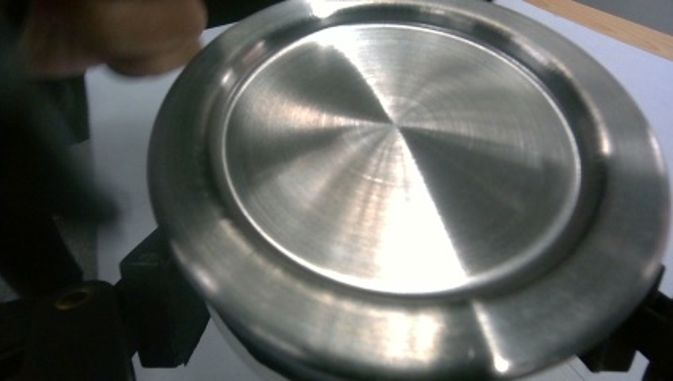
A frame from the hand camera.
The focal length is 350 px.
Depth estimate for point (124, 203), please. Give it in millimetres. around 247 millimetres
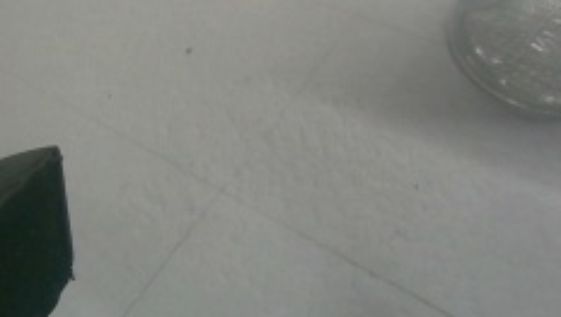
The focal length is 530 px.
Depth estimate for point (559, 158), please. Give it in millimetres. around 170 millimetres
